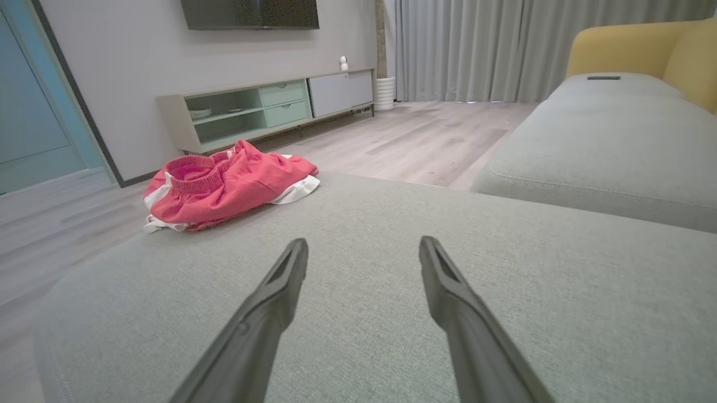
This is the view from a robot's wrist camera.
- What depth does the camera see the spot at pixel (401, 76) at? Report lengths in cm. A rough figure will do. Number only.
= 396
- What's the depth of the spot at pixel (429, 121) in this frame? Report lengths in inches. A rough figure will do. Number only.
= 106
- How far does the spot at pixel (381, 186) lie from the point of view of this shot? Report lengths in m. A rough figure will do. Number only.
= 0.47
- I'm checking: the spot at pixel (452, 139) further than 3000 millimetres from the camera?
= nope
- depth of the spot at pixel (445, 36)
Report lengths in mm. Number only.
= 3399
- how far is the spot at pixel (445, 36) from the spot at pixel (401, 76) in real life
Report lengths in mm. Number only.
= 762
